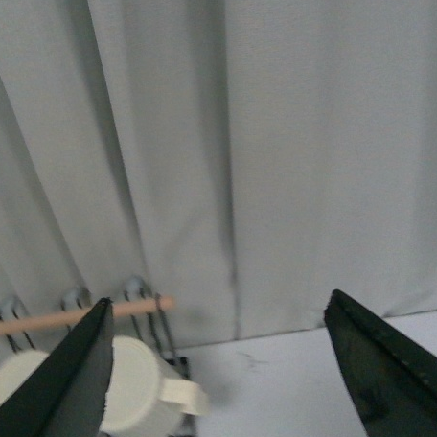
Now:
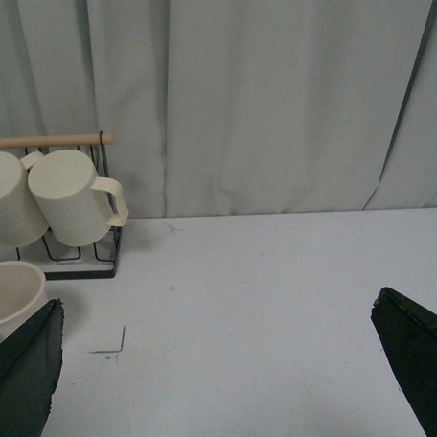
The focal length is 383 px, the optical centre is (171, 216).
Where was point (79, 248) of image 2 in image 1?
hidden
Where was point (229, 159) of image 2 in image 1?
[318, 277]
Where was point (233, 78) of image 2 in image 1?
[321, 193]
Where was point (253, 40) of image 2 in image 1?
[347, 146]
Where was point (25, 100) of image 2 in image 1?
[54, 253]
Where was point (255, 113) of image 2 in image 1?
[351, 226]
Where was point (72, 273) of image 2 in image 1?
out of view
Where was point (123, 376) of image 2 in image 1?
out of view
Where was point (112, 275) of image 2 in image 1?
out of view
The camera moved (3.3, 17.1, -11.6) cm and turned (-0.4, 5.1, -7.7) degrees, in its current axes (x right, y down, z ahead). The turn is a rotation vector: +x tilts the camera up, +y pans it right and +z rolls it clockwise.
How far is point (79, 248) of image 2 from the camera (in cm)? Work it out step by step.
Same point in image 1: hidden, so can't triangulate
Depth ~ 52.4 cm
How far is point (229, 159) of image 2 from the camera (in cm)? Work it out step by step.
Same point in image 1: (318, 277)
Lens distortion: small
Without the rotation = (318, 277) rotated by (0.4, -5.1, 7.7) degrees = (271, 289)
Disparity in y = 289 - 159 = 130 px
Pixels from centre = 289 - 216 = 73 px
Depth = (focal length * move down - pixels from centre * move ahead) / disparity = (383 * 17.1 - 73 * (-11.6)) / 130 = (6549.3 - (-846.8)) / 130 = 7396.1 / 130 = 56.9 cm
